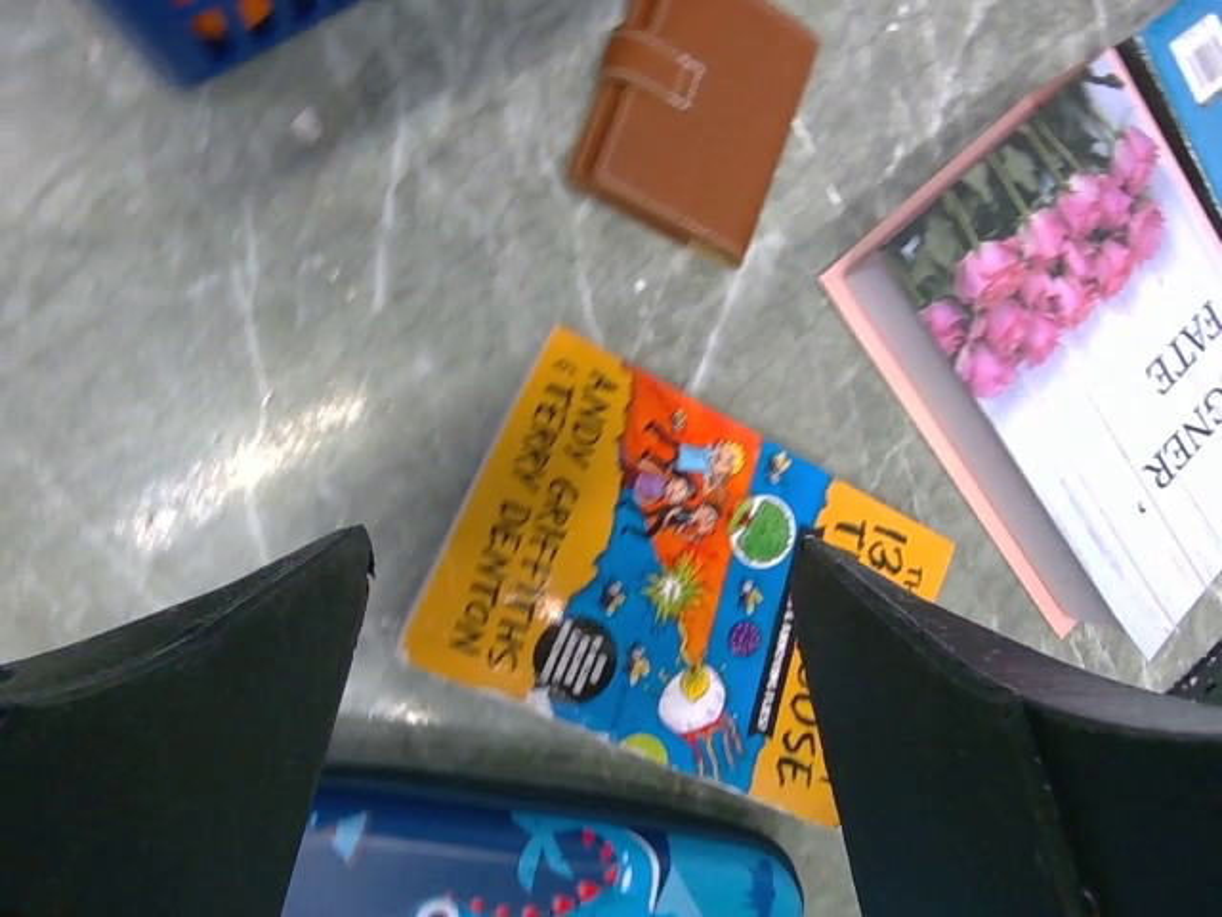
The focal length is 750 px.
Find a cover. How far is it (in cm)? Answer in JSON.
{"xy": [604, 591], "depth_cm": 27.5}
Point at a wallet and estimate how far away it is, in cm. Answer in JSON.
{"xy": [701, 77], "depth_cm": 28.9}
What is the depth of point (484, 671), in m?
0.260
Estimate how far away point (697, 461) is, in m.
0.286
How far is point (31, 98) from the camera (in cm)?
24.1
